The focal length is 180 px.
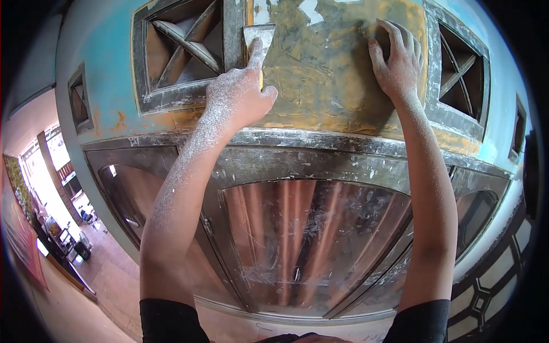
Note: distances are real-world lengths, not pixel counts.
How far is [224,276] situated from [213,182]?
611 mm

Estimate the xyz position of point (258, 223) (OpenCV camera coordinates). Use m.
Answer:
(-0.046, 0.246, 0.854)

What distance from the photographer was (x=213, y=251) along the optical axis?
2.120 feet

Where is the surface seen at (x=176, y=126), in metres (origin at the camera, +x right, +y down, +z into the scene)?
(-0.212, -0.111, 0.359)

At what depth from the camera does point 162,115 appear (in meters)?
0.349

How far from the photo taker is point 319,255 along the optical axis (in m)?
0.831

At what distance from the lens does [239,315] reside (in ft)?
4.530

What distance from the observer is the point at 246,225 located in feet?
2.656

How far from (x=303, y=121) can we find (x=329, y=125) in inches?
1.89

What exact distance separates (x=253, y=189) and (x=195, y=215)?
1.630ft

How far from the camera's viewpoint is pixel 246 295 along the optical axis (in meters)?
0.917

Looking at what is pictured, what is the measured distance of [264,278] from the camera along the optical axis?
73.6cm

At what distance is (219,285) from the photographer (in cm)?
161.0

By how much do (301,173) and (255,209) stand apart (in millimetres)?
466

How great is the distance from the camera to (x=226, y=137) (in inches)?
8.84

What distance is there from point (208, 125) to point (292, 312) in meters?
2.044

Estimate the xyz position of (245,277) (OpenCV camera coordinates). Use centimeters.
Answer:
(-11.0, 50.0, 74.9)

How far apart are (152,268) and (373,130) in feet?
1.458
